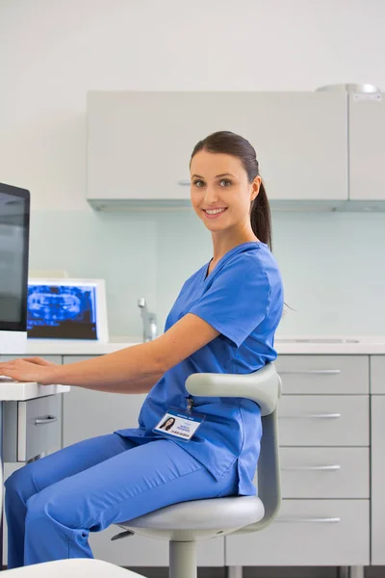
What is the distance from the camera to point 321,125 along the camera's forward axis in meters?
3.14

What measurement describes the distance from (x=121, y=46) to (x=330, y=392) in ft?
5.87

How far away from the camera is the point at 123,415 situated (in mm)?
2828

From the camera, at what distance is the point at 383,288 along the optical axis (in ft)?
11.3

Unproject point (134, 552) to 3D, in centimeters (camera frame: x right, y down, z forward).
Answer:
(-21, 95, 279)

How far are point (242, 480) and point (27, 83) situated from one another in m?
2.44

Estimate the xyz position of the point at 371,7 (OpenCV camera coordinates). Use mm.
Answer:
(804, -1268, 3492)

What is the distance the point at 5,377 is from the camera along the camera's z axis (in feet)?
5.54

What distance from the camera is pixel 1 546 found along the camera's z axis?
63.6 inches

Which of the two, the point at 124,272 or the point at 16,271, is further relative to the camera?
the point at 124,272

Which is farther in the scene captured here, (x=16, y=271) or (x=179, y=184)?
(x=179, y=184)

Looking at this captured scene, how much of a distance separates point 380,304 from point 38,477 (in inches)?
85.6

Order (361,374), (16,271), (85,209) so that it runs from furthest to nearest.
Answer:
(85,209)
(361,374)
(16,271)

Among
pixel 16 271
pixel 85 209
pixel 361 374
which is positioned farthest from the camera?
pixel 85 209

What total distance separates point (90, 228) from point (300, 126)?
39.9 inches

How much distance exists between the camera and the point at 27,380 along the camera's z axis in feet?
4.99

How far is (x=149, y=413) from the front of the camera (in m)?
1.70

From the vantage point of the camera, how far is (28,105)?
11.3 feet

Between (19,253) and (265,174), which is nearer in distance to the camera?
(19,253)

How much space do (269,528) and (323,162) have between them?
1.44 meters

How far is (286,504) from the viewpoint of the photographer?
2.77m

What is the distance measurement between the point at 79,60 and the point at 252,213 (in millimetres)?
1885

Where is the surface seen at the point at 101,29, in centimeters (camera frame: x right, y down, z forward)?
(-41, -116, 346)
